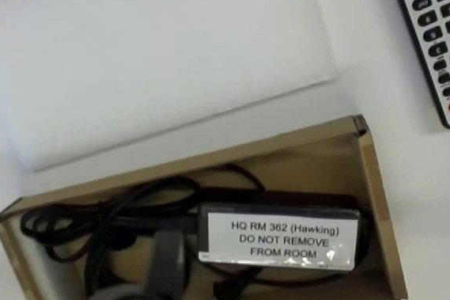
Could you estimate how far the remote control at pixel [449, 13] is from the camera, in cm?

34 cm

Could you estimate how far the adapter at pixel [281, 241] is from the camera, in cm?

38 cm

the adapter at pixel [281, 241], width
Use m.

0.05 m

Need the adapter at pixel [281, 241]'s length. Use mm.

108 mm

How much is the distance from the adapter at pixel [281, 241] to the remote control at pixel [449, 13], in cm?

17 cm

